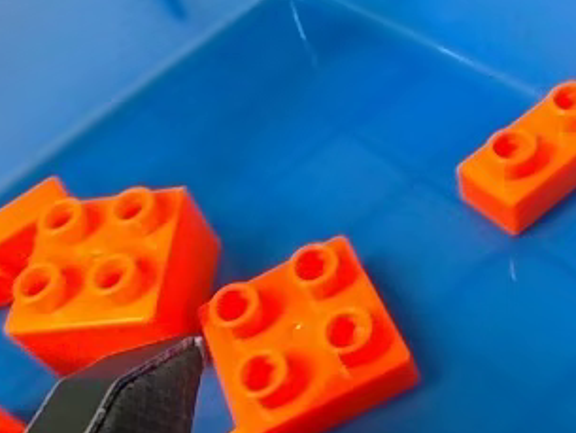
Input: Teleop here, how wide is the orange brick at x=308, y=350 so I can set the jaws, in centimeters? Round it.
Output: 3 cm
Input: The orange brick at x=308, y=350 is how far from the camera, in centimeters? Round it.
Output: 13 cm
